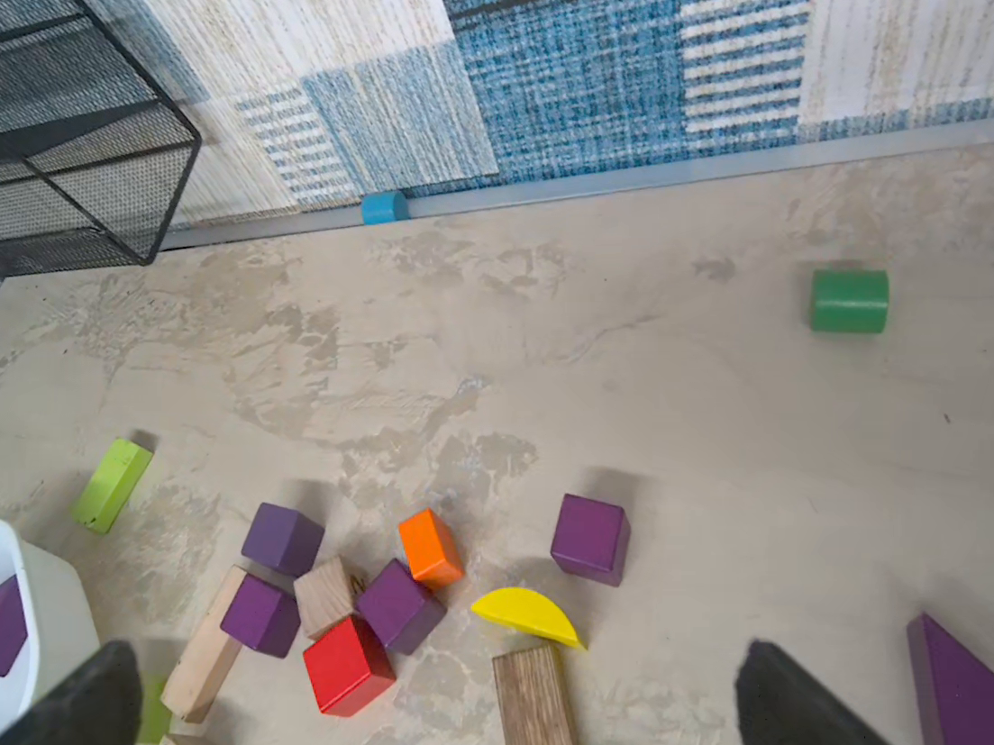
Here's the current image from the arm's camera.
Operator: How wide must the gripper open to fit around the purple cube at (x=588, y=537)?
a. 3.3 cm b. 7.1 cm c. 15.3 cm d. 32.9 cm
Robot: a
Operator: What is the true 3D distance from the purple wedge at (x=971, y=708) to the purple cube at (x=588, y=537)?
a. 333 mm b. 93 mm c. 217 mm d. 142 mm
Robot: d
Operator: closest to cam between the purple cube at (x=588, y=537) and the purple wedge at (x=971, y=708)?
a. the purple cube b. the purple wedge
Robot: b
